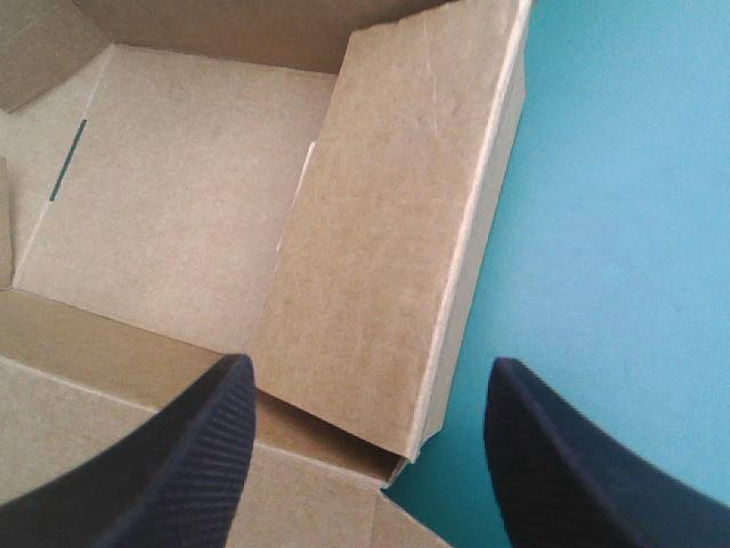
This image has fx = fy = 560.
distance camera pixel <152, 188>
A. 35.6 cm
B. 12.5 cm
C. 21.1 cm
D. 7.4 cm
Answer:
A.
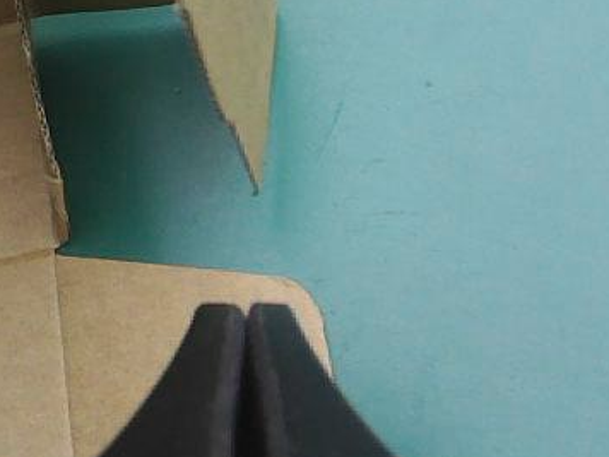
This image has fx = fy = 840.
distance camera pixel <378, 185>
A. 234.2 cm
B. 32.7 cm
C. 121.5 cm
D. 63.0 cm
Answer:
B.
